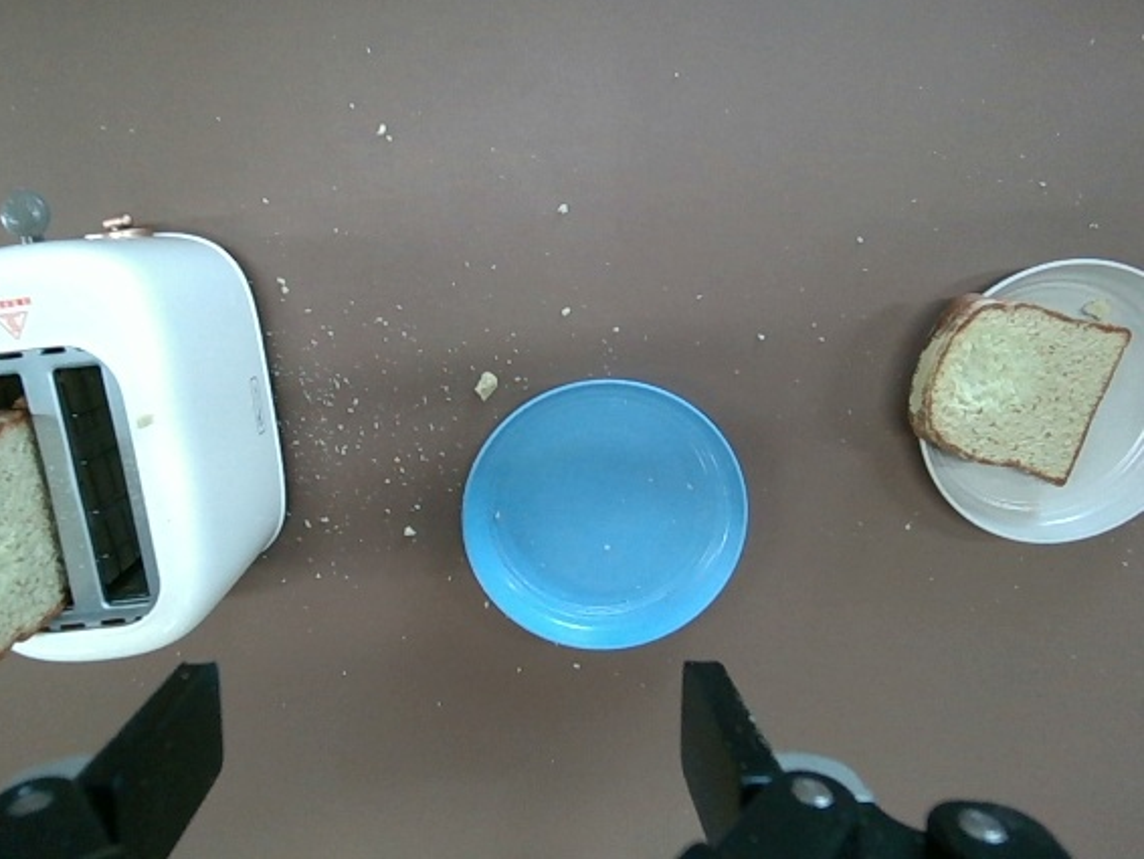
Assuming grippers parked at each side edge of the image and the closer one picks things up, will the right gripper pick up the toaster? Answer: No.
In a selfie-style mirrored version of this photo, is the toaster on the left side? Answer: No.
